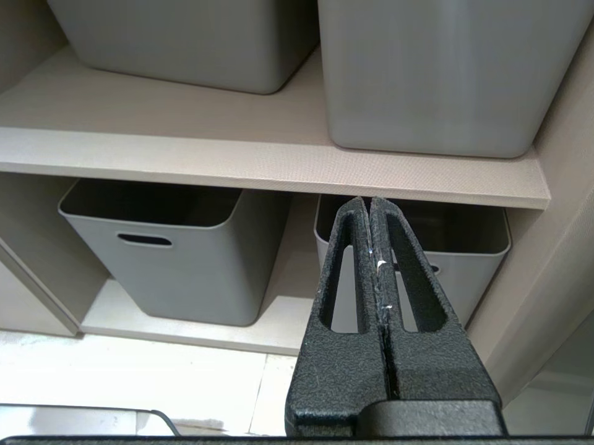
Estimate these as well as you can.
[INFO] the shelf @ (247, 158)/the grey boxes @ (166, 247) farther from lens: the grey boxes
[INFO] point (305, 73) distance from the grey boxes @ (166, 247): 33 centimetres
[INFO] depth at point (281, 208): 89 centimetres
[INFO] point (544, 120) distance from viewpoint: 42 centimetres
[INFO] point (91, 66) camera depth: 64 centimetres
[INFO] point (464, 312) depth estimate: 61 centimetres
[INFO] point (305, 73) depth value: 61 centimetres
